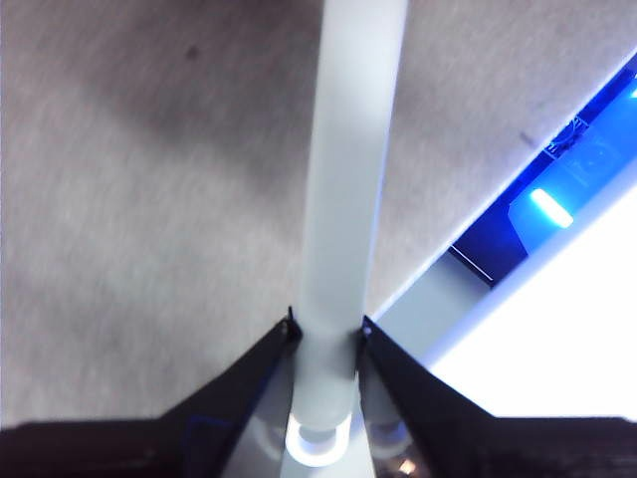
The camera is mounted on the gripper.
How far would I have to move to get from the spot at pixel (x=11, y=437) to the spot at pixel (x=190, y=74) in a straight line? (in centimeters) No need to be exact.
Answer:
19cm
need distance the spot at pixel (x=278, y=19) to the spot at pixel (x=88, y=322)
(in centimeters) No need to be exact.
Answer:
20cm
Give me the depth of the spot at pixel (x=85, y=182). (in centimeters) No need to be exact.
Answer:
24cm
The spot at pixel (x=88, y=322) is how far from the camera? (in centimeters) No need to be exact.
Answer:
27cm
For this photo, is the spot at pixel (x=332, y=392) or the spot at pixel (x=11, y=437) closer to the camera?
Answer:
the spot at pixel (x=11, y=437)
What is the distance between the camera and the spot at pixel (x=278, y=19)? (in centimeters) No need to be exact.
Answer:
20cm
